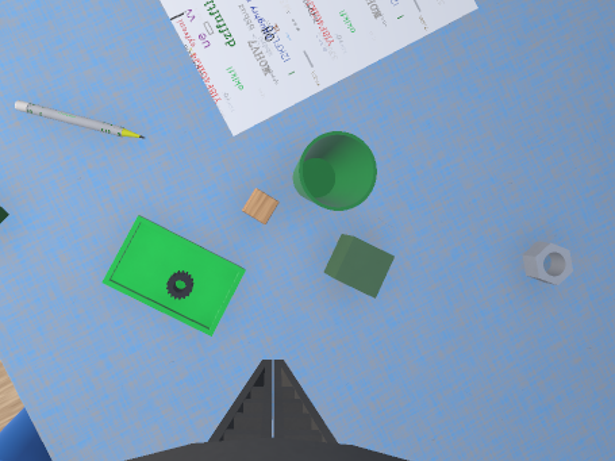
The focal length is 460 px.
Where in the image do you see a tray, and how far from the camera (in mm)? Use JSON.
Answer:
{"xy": [166, 257], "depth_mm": 433}

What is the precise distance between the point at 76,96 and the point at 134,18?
95mm

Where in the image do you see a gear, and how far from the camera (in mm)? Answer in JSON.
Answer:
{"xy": [176, 289], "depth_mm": 423}

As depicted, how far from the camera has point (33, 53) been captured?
40.0cm

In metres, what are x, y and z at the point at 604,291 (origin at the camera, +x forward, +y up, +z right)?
(0.533, -0.063, 0.319)

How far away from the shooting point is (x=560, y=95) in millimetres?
512

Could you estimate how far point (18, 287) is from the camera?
409mm

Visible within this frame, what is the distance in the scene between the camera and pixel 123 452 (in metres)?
0.437

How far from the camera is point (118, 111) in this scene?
0.419 meters

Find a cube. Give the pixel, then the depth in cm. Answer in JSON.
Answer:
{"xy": [260, 206], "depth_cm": 42.6}

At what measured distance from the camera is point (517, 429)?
0.519m

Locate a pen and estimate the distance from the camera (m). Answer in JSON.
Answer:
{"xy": [75, 119], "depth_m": 0.403}

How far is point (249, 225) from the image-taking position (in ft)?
1.478

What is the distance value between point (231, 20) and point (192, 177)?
0.532 ft

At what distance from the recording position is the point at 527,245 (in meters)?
0.512

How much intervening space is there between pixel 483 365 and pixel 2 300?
0.484 metres

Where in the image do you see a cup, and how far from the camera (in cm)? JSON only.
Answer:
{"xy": [335, 171], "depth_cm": 45.7}

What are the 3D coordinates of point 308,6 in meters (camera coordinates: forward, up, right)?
(0.451, 0.230, 0.000)
